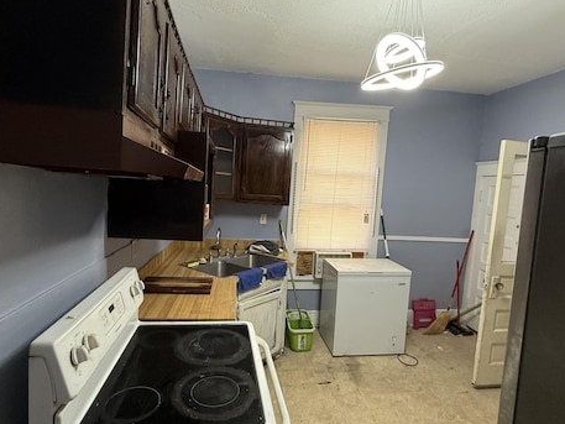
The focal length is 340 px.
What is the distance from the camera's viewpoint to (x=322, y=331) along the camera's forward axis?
345cm

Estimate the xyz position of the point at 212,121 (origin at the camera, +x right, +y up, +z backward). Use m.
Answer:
(-0.62, 0.79, -3.01)

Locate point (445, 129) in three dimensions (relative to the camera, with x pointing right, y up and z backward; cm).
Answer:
(175, 89, -369)

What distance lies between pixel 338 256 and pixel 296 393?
4.87ft

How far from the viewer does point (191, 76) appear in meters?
2.09

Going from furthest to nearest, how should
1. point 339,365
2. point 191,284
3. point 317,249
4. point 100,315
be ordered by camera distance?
point 317,249 > point 339,365 > point 191,284 > point 100,315

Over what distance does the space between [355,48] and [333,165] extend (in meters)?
1.22

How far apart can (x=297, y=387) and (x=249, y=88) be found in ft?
8.83

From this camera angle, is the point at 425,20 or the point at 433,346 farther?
the point at 433,346

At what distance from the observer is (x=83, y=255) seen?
1.22 metres

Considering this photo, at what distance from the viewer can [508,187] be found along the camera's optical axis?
256cm

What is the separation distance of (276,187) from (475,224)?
2263 mm

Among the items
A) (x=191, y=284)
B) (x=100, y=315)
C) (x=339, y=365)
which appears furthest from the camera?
(x=339, y=365)

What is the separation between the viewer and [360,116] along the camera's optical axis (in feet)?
11.6

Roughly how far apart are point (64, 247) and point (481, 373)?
2.96m

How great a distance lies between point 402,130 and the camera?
3625mm

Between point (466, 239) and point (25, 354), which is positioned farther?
point (466, 239)

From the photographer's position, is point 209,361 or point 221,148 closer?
point 209,361

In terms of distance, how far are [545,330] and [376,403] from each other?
1941mm

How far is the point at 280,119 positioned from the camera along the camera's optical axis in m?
3.45

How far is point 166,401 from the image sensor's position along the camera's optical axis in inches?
37.0

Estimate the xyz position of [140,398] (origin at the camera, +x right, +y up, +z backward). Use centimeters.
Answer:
(-40, -52, -95)

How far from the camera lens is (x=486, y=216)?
3.66 m
